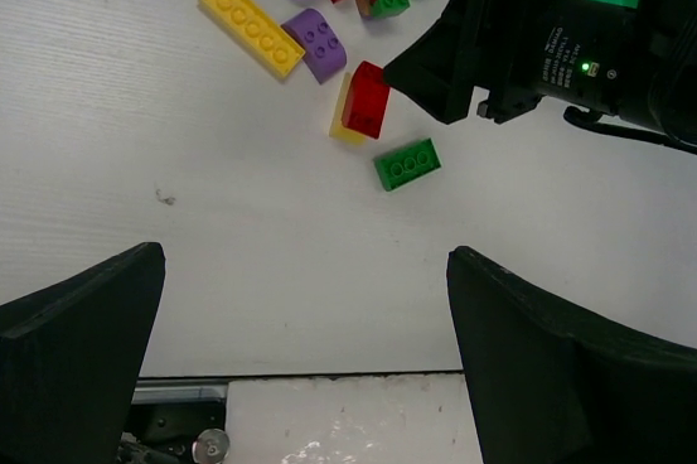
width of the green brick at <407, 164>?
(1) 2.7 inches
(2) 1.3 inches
(2)
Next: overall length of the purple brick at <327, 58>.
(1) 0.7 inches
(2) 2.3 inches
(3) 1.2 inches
(2)
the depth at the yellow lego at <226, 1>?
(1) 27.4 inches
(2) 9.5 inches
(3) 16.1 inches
(3)
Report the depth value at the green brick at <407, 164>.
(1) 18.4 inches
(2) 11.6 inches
(1)
